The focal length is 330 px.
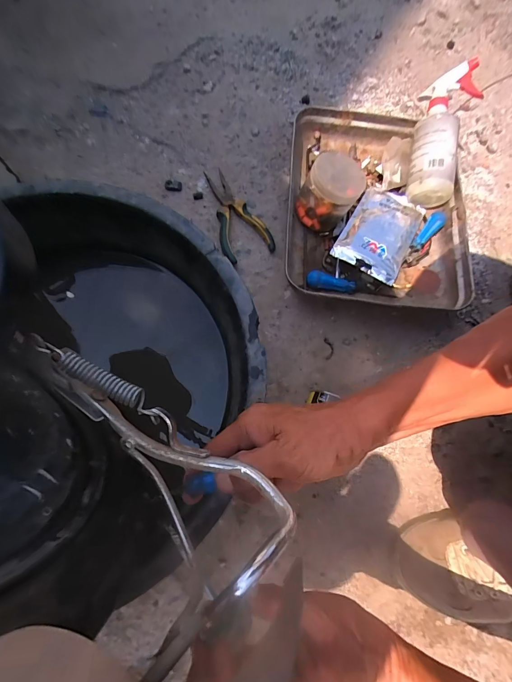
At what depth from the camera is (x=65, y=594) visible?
0.18 meters

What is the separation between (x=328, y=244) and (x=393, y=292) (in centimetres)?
13.3

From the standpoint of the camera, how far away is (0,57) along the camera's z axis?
2.171 feet

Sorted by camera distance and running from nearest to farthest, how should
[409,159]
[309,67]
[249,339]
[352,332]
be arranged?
[249,339]
[352,332]
[409,159]
[309,67]

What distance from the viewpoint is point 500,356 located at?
26.9 centimetres

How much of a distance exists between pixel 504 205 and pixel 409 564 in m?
0.62

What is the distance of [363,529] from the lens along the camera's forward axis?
433 mm

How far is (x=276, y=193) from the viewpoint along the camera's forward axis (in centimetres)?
58.4

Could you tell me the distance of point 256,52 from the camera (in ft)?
2.26

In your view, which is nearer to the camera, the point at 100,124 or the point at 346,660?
the point at 346,660

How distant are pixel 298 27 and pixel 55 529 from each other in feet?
3.21

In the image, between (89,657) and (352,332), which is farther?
(352,332)

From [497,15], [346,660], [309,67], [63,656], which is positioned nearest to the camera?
[63,656]

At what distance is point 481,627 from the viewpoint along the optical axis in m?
0.39

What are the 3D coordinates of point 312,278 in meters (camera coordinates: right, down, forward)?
(0.087, -0.096, 0.503)

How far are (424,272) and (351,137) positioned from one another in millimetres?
283

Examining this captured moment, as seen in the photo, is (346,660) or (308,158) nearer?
(346,660)

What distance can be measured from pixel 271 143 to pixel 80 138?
35.2 cm

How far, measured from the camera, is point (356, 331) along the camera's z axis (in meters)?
0.52

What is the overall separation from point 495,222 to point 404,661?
65.5 centimetres

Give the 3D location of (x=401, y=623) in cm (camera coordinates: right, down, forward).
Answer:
(17.7, 34.4, 39.8)

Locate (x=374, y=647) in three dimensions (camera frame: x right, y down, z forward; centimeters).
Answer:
(9.0, 23.1, 24.7)

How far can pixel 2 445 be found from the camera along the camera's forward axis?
0.731ft
